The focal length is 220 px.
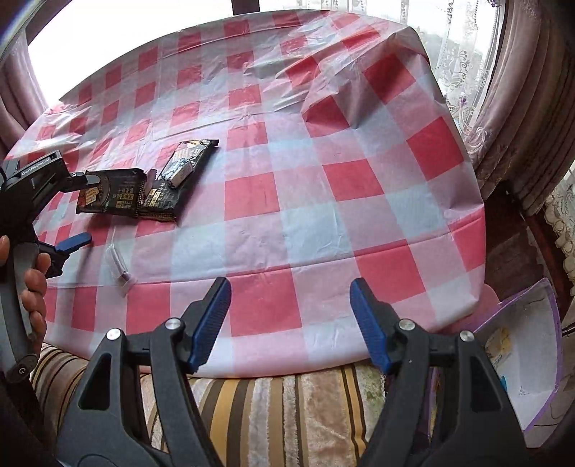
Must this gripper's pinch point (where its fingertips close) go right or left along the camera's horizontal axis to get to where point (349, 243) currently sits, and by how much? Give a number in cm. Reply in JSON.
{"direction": "right", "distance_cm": 5.1}

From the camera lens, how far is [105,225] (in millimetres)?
219

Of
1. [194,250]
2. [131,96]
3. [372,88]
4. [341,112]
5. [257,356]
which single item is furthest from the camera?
[131,96]

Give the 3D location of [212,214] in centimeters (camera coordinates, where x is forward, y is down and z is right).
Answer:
(21.8, -1.0, -8.1)

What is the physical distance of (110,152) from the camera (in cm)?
31.1

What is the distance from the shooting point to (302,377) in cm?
13.3

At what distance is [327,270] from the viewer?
0.18 metres

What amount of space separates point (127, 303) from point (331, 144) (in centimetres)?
29.8

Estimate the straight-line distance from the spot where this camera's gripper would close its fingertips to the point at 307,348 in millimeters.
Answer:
59

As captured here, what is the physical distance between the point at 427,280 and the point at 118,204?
34.3 cm

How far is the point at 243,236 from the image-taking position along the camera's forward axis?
0.663 ft

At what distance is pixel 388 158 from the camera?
0.24m

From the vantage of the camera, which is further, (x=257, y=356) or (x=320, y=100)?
(x=320, y=100)

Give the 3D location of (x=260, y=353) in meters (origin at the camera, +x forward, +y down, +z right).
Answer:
(0.145, 0.097, -0.023)

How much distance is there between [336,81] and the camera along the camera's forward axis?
254 mm

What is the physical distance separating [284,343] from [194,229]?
5.47 inches

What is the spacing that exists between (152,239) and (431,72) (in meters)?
0.38

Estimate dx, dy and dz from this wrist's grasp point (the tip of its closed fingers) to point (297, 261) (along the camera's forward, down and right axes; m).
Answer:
(0.058, -0.004, 0.004)

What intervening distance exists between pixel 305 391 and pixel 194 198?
0.21 m

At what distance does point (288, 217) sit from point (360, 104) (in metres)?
0.18

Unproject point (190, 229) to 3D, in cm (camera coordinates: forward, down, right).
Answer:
(20.9, 0.6, -10.2)

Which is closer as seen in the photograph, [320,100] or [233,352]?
[233,352]

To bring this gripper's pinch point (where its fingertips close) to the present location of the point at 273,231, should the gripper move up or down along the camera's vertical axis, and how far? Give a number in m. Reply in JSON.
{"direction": "up", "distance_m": 0.030}

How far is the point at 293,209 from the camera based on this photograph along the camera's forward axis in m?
0.22

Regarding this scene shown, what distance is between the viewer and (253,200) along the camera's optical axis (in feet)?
0.73

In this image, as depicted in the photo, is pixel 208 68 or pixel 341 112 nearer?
pixel 341 112

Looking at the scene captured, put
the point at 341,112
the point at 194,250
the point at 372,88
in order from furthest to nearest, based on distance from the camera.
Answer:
1. the point at 341,112
2. the point at 372,88
3. the point at 194,250
